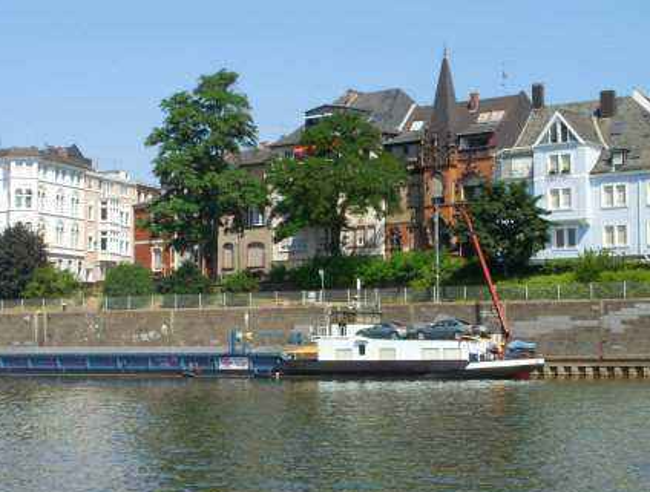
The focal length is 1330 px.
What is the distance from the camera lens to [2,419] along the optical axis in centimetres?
6017

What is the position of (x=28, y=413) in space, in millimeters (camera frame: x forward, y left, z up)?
(62956, 14064, -7924)

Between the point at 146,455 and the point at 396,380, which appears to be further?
the point at 396,380

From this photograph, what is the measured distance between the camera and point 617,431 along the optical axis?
5074 centimetres

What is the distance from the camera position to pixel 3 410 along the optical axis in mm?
64825

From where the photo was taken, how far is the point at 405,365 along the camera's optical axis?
7759 cm

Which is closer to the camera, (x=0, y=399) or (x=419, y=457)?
(x=419, y=457)

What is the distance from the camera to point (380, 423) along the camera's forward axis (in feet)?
179

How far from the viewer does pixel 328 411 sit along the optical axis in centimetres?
5970

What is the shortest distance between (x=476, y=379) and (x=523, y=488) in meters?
38.6

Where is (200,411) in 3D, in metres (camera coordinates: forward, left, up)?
(60.93, 5.73, -7.60)

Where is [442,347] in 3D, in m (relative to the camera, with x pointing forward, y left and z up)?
(77.54, -6.84, -5.90)

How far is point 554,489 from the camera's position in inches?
1500

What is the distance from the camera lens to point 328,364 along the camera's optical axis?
7914 centimetres

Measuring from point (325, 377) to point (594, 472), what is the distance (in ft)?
129

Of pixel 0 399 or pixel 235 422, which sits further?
pixel 0 399

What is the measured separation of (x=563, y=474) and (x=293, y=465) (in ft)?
28.6

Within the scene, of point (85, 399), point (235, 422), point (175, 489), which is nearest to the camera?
point (175, 489)

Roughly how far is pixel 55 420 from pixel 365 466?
20.7 meters

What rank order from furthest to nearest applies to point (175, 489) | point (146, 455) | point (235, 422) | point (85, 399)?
1. point (85, 399)
2. point (235, 422)
3. point (146, 455)
4. point (175, 489)

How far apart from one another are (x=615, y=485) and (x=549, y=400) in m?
24.8

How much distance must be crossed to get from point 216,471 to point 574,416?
19715mm

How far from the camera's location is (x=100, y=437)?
5163 cm
